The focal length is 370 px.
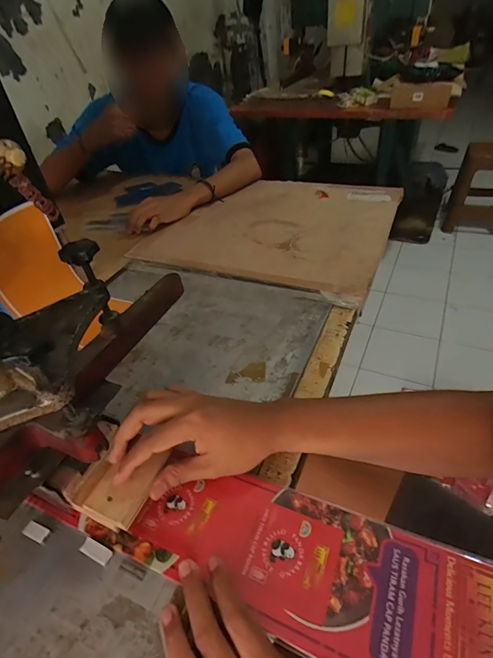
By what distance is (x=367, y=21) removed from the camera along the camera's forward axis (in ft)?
6.530

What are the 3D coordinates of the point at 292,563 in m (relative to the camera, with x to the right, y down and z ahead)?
(0.039, 0.195, 0.305)

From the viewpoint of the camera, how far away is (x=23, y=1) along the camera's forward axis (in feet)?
5.128

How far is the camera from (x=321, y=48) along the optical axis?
2.337 metres

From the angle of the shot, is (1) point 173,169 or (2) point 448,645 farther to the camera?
(1) point 173,169

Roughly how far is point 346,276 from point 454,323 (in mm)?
1527

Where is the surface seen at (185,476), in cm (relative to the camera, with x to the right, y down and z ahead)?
(-5.8, 13.9, 34.5)

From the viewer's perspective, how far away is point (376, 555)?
0.302 m

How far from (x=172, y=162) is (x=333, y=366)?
0.988 meters

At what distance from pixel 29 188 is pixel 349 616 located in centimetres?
60.1

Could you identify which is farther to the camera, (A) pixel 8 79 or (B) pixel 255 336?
(A) pixel 8 79

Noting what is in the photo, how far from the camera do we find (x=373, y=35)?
207.3 cm

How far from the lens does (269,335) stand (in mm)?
527

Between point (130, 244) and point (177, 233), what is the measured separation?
0.106m

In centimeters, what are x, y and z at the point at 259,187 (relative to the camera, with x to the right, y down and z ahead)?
(3.3, -36.5, 95.0)

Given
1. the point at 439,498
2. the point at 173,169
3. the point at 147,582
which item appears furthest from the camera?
the point at 173,169

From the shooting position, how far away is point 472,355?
1.707m

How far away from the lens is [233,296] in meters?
0.609

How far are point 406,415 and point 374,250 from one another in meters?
0.379

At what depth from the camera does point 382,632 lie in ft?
0.873

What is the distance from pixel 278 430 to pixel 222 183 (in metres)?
0.875

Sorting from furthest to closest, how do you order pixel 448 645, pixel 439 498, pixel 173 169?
pixel 173 169 → pixel 439 498 → pixel 448 645

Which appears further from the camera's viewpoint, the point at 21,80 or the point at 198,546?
the point at 21,80
